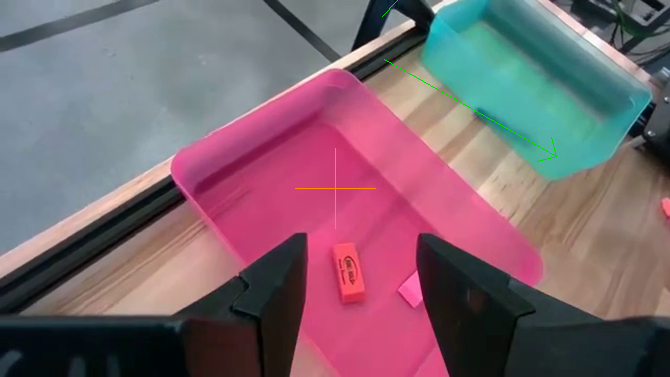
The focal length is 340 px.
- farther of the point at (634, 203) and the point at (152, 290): The point at (634, 203)
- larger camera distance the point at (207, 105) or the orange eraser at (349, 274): The point at (207, 105)
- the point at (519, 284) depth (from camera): 73mm
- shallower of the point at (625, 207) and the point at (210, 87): The point at (625, 207)
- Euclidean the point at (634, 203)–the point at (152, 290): 553mm
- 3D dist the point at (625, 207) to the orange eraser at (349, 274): 377mm
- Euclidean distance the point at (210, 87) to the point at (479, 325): 1550mm
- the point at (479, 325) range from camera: 71mm
